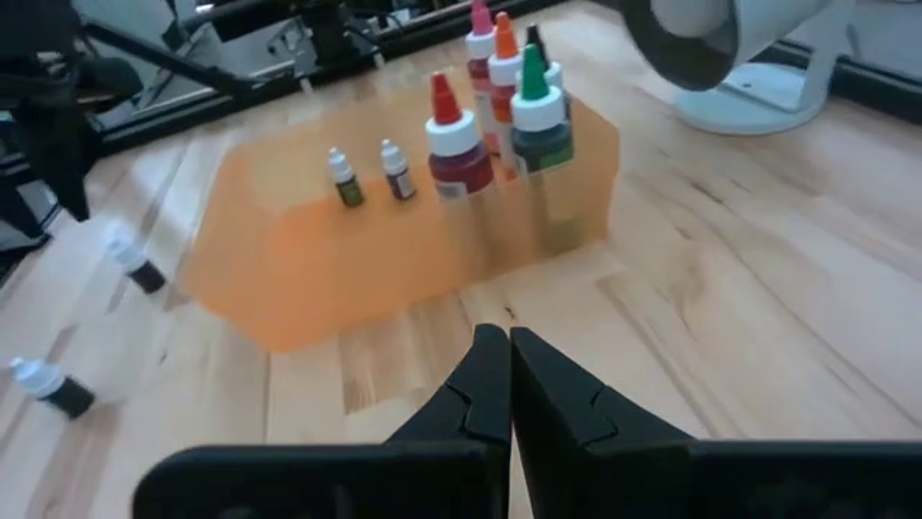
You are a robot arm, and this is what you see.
If the camera were pointing due north, would the bottle at column 458, row 156 be west or east of the white cap at column 39, row 376?
east
Is the bottle at column 458, row 156's center x pixel coordinate greater than the white cap at column 39, row 376's?
yes
Turn the image upside down: which of the bottle at column 458, row 156 or the white cap at column 39, row 376 would now appear lower?
the bottle
